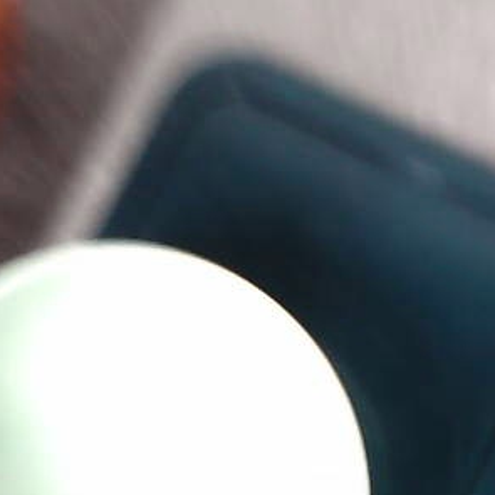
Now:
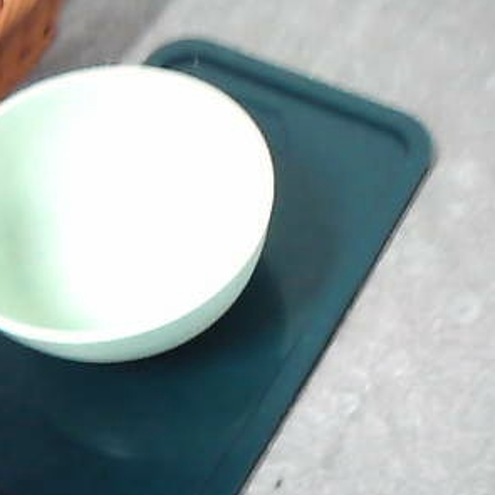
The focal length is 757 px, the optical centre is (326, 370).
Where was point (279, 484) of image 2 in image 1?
out of view
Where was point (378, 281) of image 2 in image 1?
out of view
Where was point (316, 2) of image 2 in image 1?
out of view
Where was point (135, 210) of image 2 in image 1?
[161, 423]
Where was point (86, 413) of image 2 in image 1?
out of view
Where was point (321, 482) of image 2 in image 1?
out of view
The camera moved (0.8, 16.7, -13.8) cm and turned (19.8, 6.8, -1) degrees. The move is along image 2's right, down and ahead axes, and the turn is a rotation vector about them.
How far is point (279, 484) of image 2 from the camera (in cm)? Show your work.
Same point in image 1: out of view, so can't triangulate
Depth by eye ≈ 31.2 cm
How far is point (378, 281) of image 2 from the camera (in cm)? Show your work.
Same point in image 1: out of view, so can't triangulate
Depth by eye ≈ 35.6 cm
